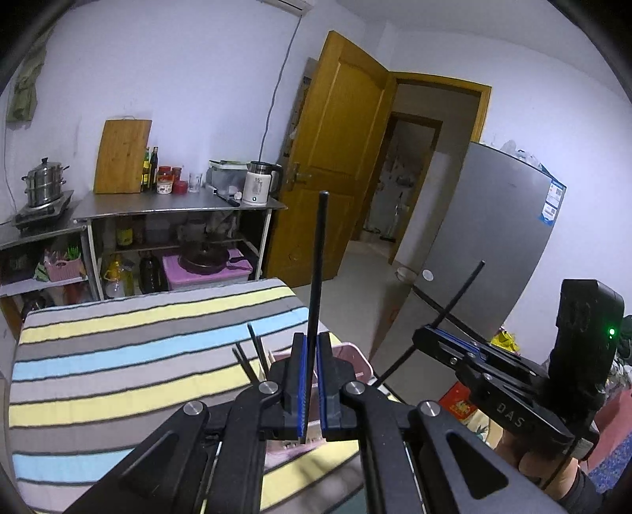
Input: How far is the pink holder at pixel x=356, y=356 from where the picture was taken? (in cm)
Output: Around 34.5 cm.
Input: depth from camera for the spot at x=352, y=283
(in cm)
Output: I'd say 235.6 cm.
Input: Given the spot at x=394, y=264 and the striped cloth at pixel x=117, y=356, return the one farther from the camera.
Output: The spot at x=394, y=264 is further.
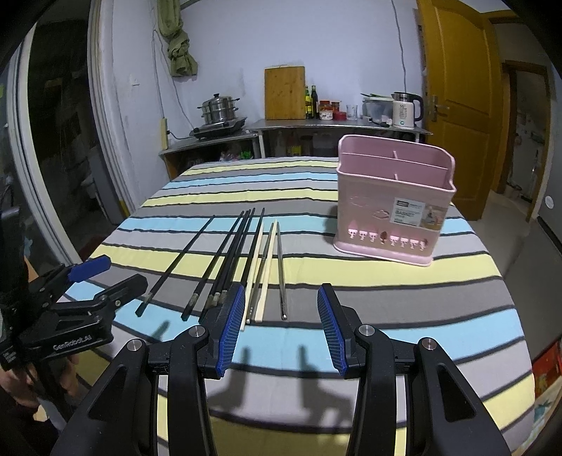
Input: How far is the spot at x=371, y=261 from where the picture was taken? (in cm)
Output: Around 26.1 cm.
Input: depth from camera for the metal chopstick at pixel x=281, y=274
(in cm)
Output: I'd say 26.2 cm.
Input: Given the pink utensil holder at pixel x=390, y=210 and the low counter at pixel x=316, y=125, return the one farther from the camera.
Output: The low counter is further.
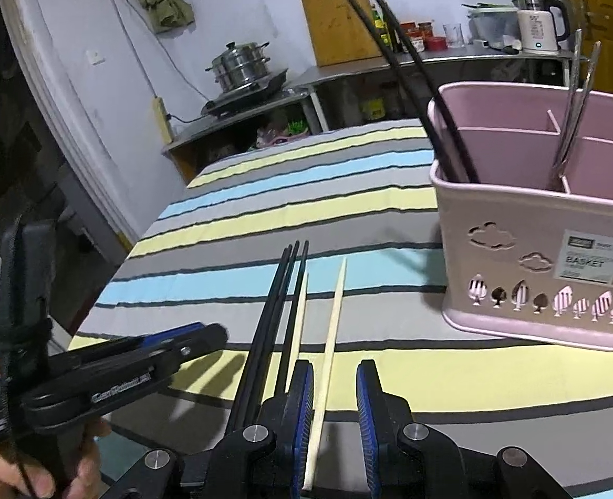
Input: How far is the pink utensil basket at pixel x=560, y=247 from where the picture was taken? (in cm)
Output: Around 12.4 cm.
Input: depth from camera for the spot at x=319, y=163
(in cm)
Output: I'd say 48.5 cm.
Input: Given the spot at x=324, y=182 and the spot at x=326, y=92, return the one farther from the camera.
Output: The spot at x=326, y=92 is further.
